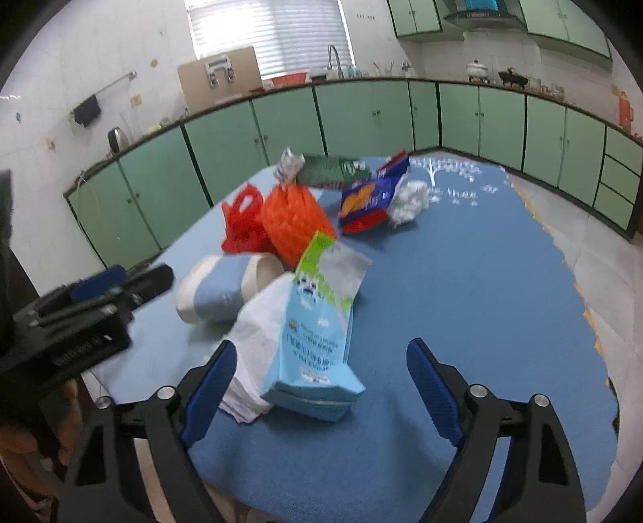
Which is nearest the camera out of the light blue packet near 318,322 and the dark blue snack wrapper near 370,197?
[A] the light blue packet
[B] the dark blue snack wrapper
[A]
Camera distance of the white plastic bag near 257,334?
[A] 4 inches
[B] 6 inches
[B]
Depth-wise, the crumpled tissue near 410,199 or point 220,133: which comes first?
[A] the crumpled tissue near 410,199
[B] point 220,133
[A]
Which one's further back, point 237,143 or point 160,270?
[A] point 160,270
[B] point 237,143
[B]
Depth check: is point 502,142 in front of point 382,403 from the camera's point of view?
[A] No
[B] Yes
[A]
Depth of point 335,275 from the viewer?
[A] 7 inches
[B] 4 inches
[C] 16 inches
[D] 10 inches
[A]
